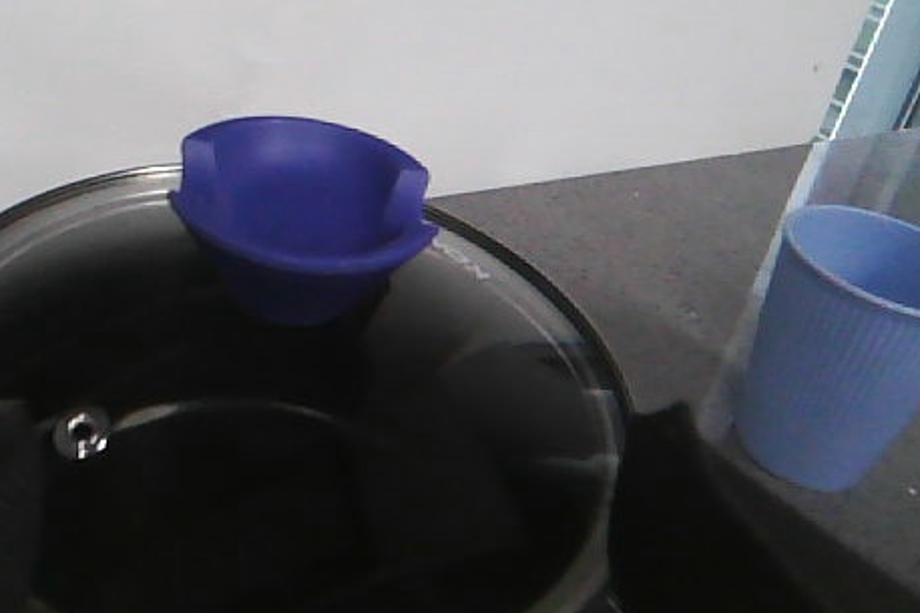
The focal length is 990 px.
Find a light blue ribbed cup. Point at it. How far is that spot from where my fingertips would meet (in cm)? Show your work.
Where the fingertips would meet: at (333, 477), depth ≈ 11.6 cm
Light blue ribbed cup: at (868, 316), depth ≈ 37.5 cm
Forward = object depth - fingertip depth = 37.5 - 11.6 = 25.9 cm
Right of the fingertips ≈ 20.0 cm
Down from the fingertips ≈ 1.2 cm
Distance = √(forward² + right² + down²) = √(25.9² + 20.0² + 1.2²) = 32.7 cm
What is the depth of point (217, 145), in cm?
22.3
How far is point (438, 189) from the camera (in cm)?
60.3
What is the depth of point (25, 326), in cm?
23.8
